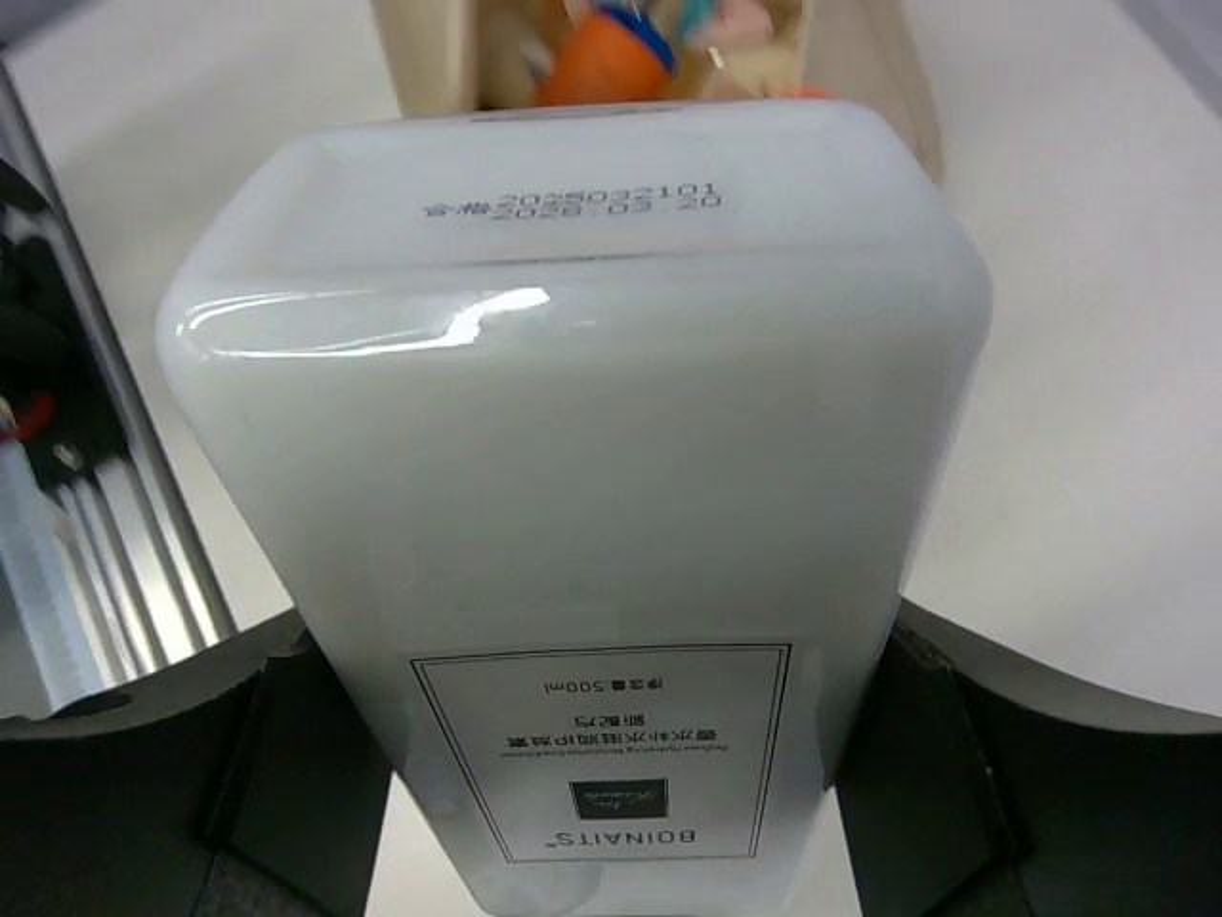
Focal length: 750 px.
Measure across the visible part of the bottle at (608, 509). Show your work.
Real span ≈ 6.7 cm
Edges: (239, 509), (925, 509)
Span in pixels = 925 - 239 = 686 px
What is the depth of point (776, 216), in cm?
6.4
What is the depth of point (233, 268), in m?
0.06
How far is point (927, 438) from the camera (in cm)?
6.6
